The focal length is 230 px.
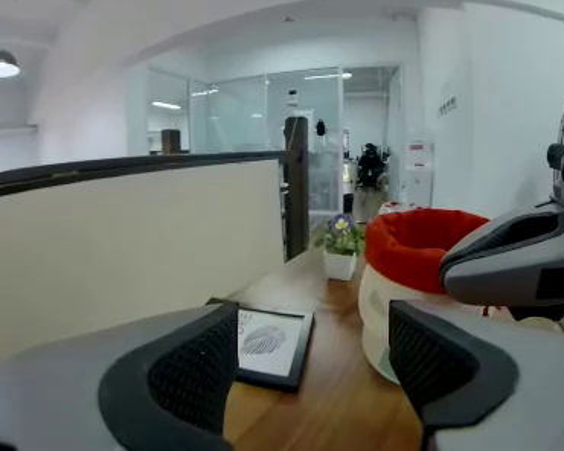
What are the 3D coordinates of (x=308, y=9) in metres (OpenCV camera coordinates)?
(0.147, -1.645, 1.302)

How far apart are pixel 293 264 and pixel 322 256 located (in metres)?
0.089

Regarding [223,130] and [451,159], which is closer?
[451,159]

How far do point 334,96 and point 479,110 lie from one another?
8.015ft

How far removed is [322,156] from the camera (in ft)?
11.325

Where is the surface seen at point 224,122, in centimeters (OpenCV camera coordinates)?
(-108.2, -183.7, 391.6)

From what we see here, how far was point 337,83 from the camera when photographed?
9.794ft

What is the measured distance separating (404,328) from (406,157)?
107.36 inches

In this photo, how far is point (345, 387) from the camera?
0.267 m

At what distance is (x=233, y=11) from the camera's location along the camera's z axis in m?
1.405

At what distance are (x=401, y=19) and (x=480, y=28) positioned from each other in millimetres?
2171

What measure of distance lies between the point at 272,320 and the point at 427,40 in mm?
3196

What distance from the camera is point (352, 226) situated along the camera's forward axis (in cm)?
46.7

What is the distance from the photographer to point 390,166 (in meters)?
3.710

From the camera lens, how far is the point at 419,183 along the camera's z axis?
2280 mm

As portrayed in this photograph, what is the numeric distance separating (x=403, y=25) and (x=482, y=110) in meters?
2.459

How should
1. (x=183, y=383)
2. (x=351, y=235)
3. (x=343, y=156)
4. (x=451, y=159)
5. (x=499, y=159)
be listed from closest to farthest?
(x=183, y=383) < (x=351, y=235) < (x=499, y=159) < (x=451, y=159) < (x=343, y=156)

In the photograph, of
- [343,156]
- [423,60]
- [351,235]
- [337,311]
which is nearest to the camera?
[337,311]

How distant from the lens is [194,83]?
355.1 centimetres

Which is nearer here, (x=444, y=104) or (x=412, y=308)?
(x=412, y=308)

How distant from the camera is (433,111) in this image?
1.983m

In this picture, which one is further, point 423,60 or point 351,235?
point 423,60

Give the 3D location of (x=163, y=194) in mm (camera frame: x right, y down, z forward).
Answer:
(-284, -68, 530)
